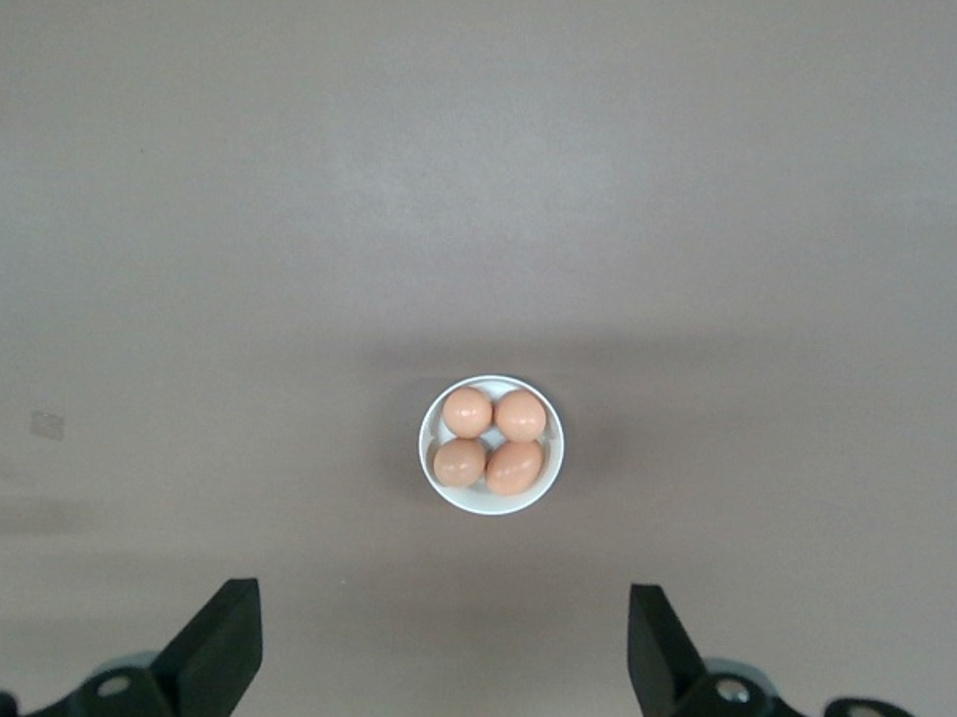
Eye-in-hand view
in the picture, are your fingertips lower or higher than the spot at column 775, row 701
higher

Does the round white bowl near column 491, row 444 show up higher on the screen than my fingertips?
yes

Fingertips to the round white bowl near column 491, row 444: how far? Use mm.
368 millimetres

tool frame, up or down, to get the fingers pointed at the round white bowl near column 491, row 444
down

